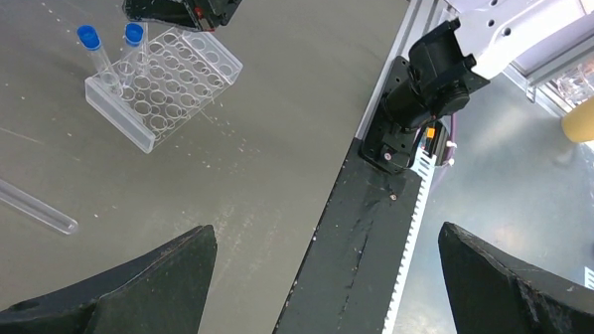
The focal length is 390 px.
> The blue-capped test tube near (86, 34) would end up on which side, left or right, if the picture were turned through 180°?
right
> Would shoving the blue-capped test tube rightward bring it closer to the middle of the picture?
yes
